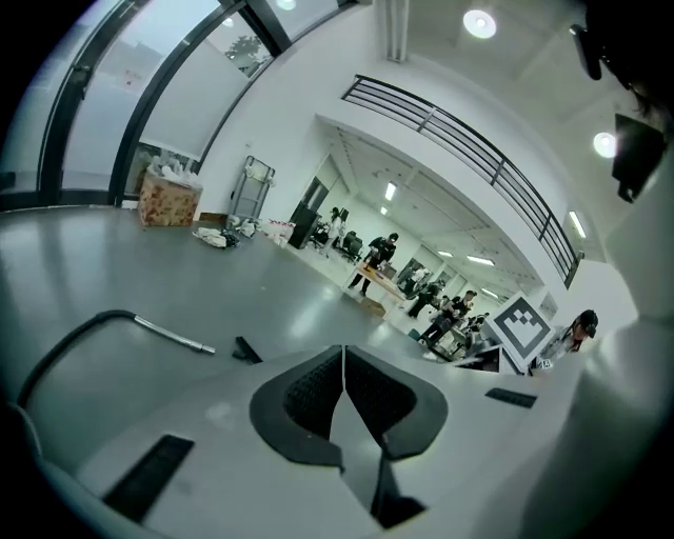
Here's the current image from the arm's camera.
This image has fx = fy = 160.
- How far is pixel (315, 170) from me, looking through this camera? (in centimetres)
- Roughly 360.0 centimetres.
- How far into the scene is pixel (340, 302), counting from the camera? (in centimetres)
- Roughly 238.2 centimetres.
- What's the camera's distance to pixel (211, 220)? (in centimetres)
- Roughly 187.8 centimetres.
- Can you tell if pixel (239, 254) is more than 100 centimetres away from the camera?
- Yes.
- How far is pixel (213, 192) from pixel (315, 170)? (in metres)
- Roughly 2.673 metres.
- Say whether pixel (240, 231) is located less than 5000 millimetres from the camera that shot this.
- Yes.
